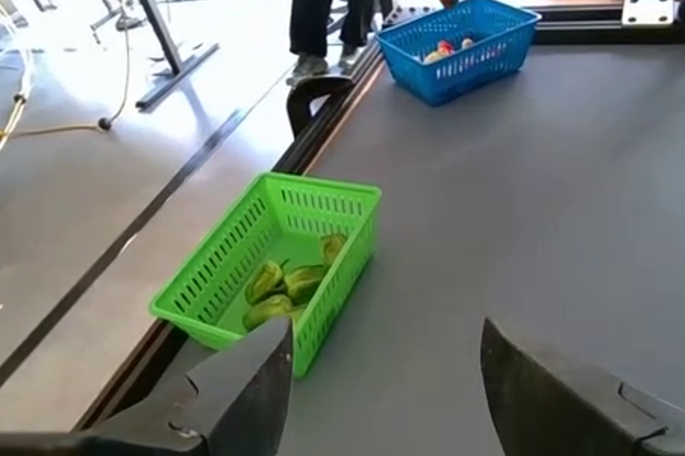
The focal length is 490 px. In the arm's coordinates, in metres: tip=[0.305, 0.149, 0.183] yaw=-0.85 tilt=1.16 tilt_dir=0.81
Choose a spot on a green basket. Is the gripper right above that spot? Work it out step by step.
Green basket: pixel (275, 277)
Going straight down, the gripper lands: below the image
Offset right in the image ~ -0.101 m
Offset up in the image ~ 0.190 m
Image right, in the arm's axes = (cos(yaw), sin(yaw)) = (cos(-0.85), sin(-0.85)) = (0.660, -0.751)
Image up, in the arm's axes = (-sin(yaw), cos(yaw)) = (0.751, 0.660)
Move = offset right * image right + offset up * image up = -0.101 * (0.660, -0.751) + 0.190 * (0.751, 0.660) = (0.076, 0.201) m
New position = tip + move = (0.305, 0.149) + (0.076, 0.201) = (0.381, 0.350) m
Length of the move = sqrt(0.076**2 + 0.201**2) = 0.215 m
Lined up (within 0.02 m)? 0.215 >= 0.02, so no
